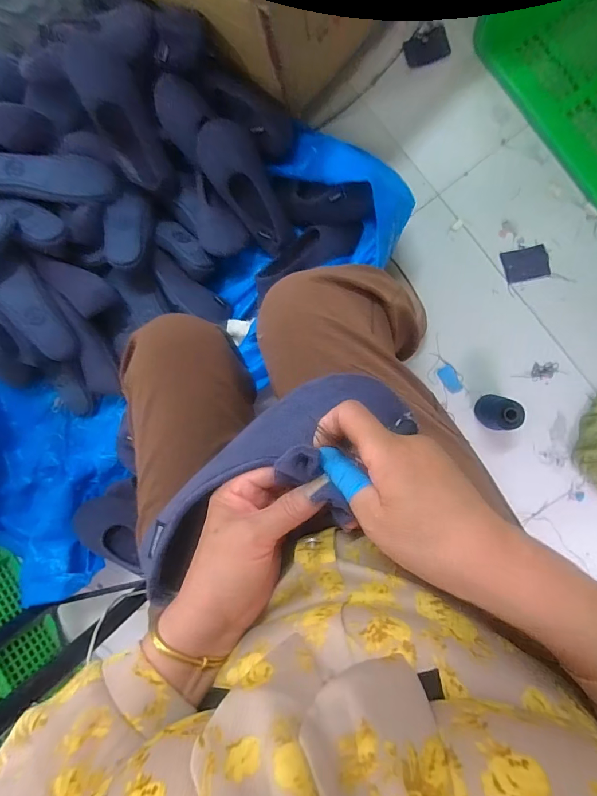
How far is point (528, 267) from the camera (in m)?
0.748
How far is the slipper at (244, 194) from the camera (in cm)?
75.3
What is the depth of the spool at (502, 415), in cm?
71.1
